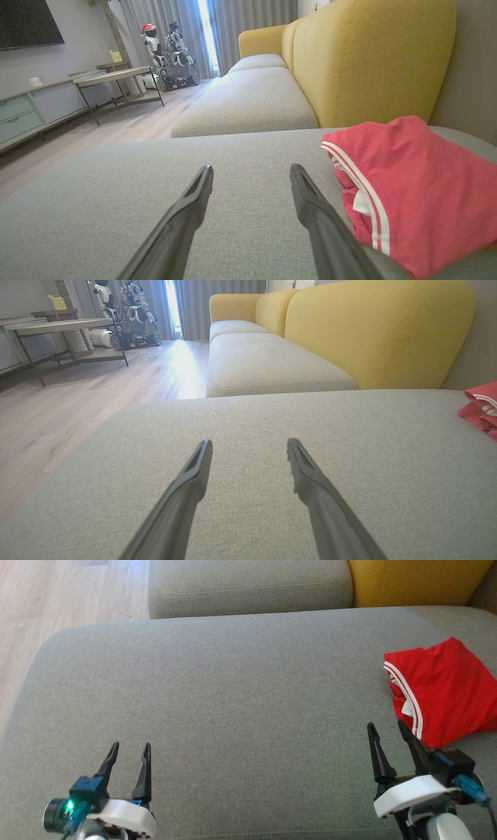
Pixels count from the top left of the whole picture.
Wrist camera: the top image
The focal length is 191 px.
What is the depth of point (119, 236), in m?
0.26
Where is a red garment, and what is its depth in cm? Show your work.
Location: (411, 186)
Edges: (395, 119), (450, 263)
Size in the image = √((450 - 395)² + (263 - 119)²) = 154 px
Physical size ≈ 17.1 cm
Distance = focal length · physical size / size in the image = 191 · 17.1 / 154 = 21.2 cm
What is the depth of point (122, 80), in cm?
272.9
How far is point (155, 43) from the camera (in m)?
3.24
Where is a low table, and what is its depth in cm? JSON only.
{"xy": [116, 76], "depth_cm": 189.3}
